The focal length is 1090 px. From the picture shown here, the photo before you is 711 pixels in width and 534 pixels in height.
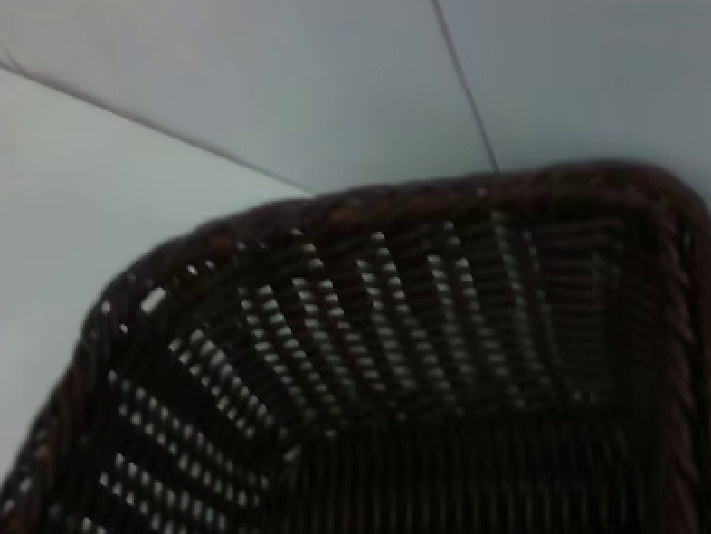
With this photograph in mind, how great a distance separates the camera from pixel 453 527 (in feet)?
1.21

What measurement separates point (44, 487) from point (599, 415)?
0.604 feet

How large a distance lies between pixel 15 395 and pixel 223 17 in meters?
0.20

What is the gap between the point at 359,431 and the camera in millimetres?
409

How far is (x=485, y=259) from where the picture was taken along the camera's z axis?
34.4cm

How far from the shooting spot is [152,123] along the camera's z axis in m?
0.59

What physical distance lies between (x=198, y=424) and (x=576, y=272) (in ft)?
0.48

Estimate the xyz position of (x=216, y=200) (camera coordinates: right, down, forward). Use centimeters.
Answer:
(-6.8, -3.3, 54.0)

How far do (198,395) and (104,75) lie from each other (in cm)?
25.5

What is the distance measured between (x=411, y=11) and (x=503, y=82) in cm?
3.7

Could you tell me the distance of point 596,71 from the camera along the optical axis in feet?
1.02

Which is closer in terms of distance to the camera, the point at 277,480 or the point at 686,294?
the point at 686,294

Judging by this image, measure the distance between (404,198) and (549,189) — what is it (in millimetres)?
45

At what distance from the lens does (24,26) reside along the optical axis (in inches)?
24.03

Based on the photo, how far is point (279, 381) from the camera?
401 millimetres

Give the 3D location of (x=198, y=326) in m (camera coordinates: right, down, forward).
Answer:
(-0.054, 0.021, 0.378)

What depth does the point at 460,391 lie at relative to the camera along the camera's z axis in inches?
15.50

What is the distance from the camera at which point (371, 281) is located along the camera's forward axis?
362mm

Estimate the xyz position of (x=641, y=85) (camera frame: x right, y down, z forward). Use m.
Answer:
(0.079, -0.050, 0.301)

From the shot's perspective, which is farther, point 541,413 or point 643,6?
point 541,413
